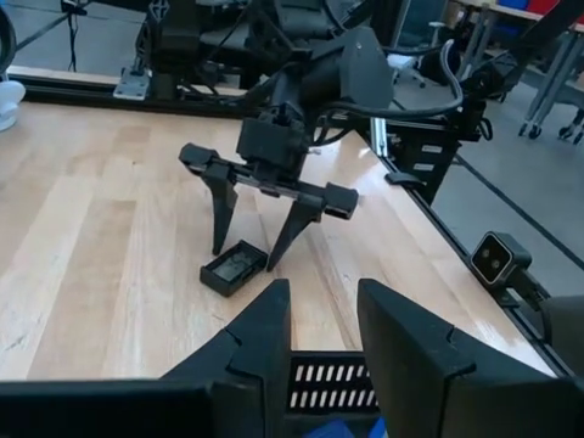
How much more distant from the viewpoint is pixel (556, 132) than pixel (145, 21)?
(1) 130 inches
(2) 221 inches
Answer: (1)
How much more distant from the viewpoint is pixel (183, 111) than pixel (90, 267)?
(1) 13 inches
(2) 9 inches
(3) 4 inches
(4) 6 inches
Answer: (1)
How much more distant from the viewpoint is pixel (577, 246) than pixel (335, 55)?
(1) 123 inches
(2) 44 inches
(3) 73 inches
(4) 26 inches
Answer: (3)
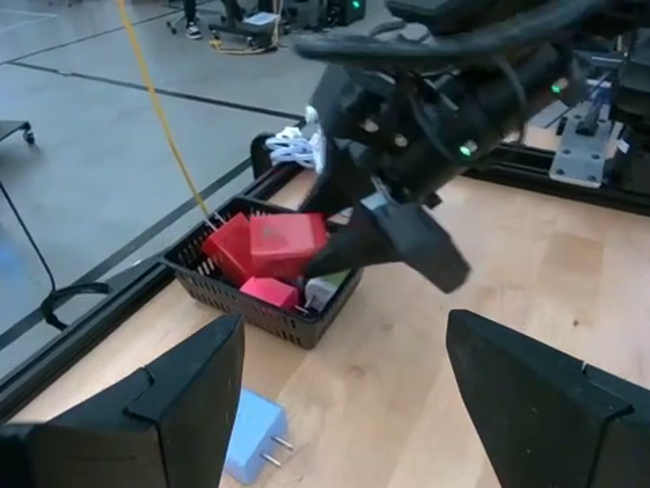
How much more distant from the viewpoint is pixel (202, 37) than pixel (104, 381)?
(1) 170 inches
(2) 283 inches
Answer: (1)
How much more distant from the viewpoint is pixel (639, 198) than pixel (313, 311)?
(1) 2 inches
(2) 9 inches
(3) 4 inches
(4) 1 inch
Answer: (3)
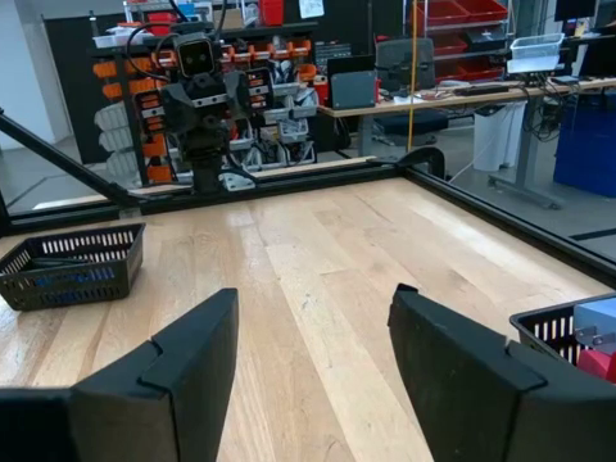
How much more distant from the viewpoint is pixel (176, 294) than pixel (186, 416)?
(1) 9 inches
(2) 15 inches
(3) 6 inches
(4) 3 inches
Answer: (2)
